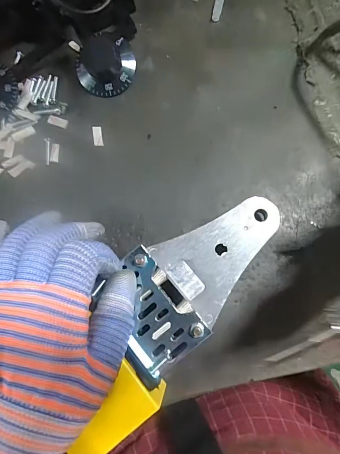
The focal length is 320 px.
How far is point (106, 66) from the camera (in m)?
0.255
